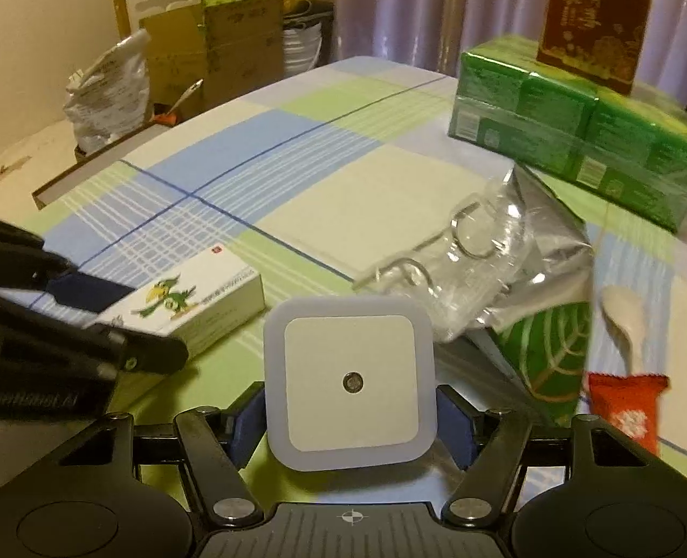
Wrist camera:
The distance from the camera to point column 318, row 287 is 9.3 in.
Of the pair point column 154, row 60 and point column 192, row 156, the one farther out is point column 154, row 60.
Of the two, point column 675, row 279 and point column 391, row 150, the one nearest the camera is point column 675, row 279.
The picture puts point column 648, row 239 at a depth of 11.4 in.
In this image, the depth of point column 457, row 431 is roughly 4.2 in.
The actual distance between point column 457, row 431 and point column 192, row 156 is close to 13.3 in.
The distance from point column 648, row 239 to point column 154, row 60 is 47.6 in.
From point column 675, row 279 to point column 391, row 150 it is 11.1 in.
